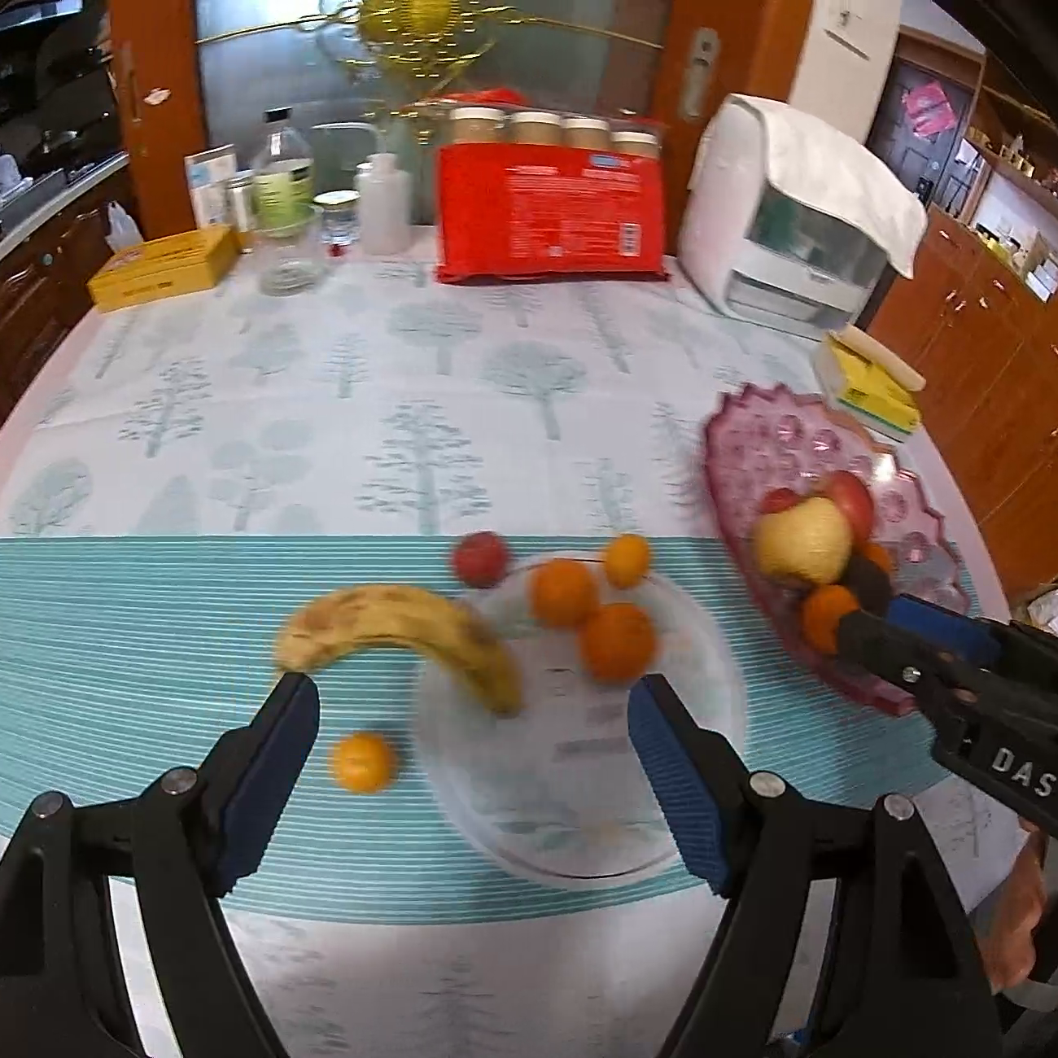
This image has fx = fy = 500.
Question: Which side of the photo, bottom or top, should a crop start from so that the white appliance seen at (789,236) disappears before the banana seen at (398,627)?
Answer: Top

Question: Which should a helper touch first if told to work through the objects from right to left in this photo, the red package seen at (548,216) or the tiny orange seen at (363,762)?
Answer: The red package

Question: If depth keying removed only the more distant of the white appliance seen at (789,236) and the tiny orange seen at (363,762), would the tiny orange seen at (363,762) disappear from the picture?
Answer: No

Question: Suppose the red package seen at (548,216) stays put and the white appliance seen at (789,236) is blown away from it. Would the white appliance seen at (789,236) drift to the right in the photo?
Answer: Yes

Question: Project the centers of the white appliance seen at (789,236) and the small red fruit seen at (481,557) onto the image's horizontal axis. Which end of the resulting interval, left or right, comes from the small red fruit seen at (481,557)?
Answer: Left

